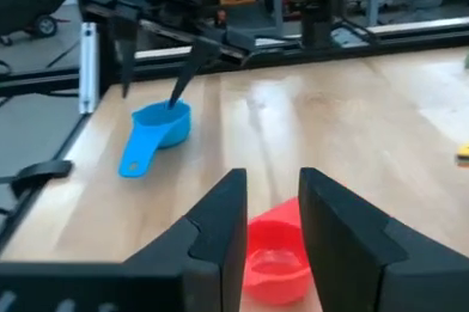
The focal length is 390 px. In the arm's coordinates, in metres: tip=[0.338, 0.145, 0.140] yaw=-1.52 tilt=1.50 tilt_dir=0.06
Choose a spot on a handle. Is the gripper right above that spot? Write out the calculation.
Handle: pixel (145, 139)
Spot straight below the gripper: below the picture
Offset right in the picture ~ -0.117 m
Offset up in the picture ~ 0.257 m
Picture right, in the arm's axes = (cos(yaw), sin(yaw)) = (cos(-1.52), sin(-1.52)) = (0.051, -0.999)
Picture up, in the arm's axes = (-sin(yaw), cos(yaw)) = (0.999, 0.051)
Move = offset right * picture right + offset up * picture up = -0.117 * (0.051, -0.999) + 0.257 * (0.999, 0.051) = (0.251, 0.130) m
Goal = tip + move = (0.338, 0.145) + (0.251, 0.130) = (0.589, 0.275) m
Distance to move = sqrt(0.251**2 + 0.130**2) = 0.283 m
Lined up (within 0.02 m)? 0.283 >= 0.02, so no
